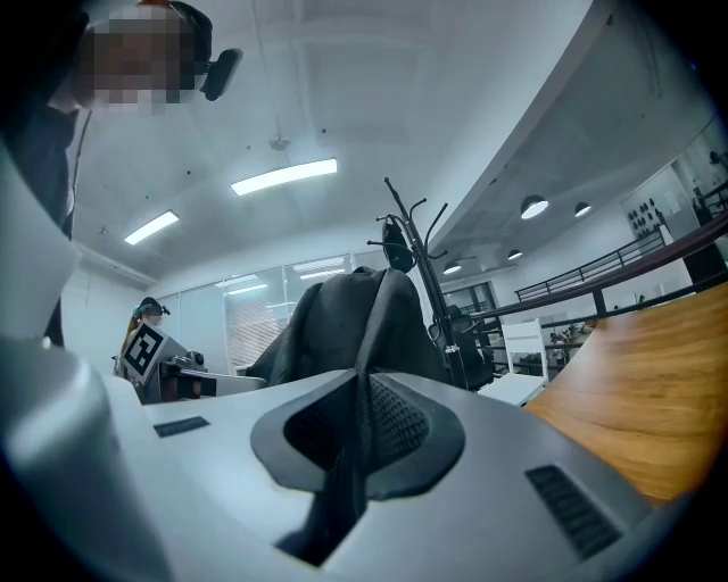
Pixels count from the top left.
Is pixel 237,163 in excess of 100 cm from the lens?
Yes.
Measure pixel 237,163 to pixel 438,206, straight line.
290 cm.
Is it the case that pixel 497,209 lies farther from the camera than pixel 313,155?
Yes.
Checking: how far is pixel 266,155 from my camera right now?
187 cm.
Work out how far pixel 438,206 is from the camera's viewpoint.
203 cm.
